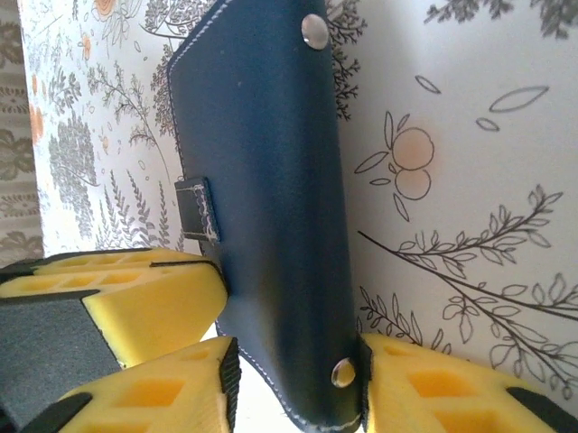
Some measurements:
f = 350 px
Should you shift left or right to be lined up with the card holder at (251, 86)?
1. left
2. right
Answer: 1. left
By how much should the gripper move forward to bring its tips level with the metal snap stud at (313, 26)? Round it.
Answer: 1 centimeter
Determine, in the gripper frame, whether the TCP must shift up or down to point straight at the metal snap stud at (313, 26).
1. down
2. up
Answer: 2. up
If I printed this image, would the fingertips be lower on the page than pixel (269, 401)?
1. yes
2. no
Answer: 2. no
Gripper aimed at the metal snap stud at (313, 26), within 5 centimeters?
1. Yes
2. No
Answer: 2. No
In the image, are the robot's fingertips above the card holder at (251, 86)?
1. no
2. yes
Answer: 1. no
